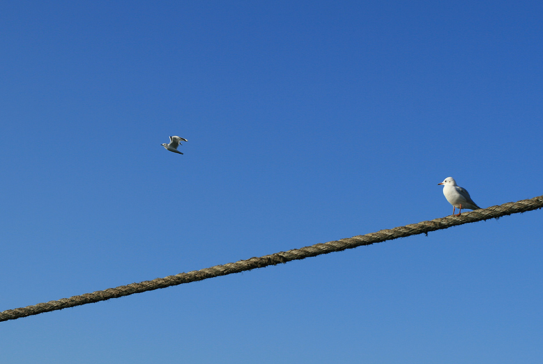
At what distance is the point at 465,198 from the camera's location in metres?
7.02

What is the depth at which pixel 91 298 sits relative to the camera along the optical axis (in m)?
4.77

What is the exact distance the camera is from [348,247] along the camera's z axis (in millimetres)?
3783

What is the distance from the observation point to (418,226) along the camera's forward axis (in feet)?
12.4

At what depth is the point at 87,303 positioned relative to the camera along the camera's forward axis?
15.8 ft

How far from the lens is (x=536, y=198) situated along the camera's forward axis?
3.54 meters

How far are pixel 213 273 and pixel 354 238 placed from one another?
1.37 meters

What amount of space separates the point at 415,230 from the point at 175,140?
729cm

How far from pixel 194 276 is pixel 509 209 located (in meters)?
2.80

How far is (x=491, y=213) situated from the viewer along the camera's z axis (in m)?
3.67

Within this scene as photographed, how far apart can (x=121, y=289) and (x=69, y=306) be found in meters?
0.76

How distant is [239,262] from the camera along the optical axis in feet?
13.5

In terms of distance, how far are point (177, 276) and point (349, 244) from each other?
171 cm

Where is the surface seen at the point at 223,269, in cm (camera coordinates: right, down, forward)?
(-44, 80, 417)

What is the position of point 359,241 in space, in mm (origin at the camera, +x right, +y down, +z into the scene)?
(738, 498, 3770)

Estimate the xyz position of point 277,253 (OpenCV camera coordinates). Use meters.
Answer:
(0.05, 0.64, 4.01)

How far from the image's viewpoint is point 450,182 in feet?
24.3
